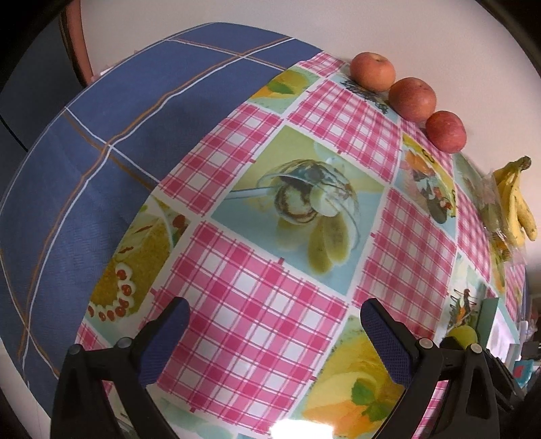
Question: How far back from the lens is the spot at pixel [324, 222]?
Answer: 155 millimeters

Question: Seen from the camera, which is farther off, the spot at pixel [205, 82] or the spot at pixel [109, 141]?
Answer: the spot at pixel [205, 82]

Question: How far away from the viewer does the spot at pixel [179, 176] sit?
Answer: 144 millimeters

